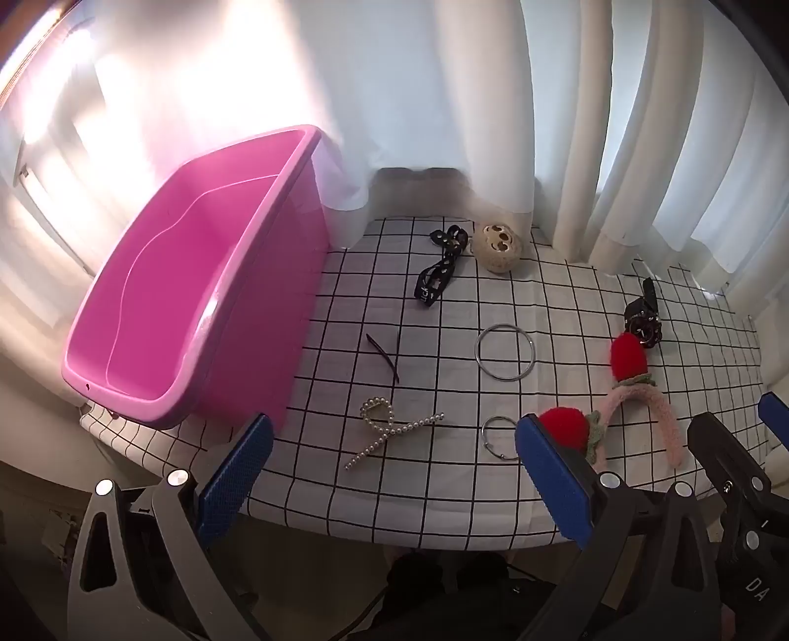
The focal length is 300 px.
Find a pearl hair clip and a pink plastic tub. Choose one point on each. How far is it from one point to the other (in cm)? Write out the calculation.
Pearl hair clip: at (387, 430), depth ~ 30.1 cm
Pink plastic tub: at (193, 317), depth ~ 39.2 cm
Offset across the image ~ 32.8 cm
Depth offset = 39.2 - 30.1 = 9.1 cm
Distance = sqrt(offset across the image**2 + depth offset**2) = sqrt(32.8**2 + 9.1**2) = 34.0 cm
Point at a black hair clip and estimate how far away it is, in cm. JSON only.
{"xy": [434, 279], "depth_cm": 38.7}
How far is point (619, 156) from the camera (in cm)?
24.0
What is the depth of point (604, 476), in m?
0.064
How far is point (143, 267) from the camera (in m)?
0.293
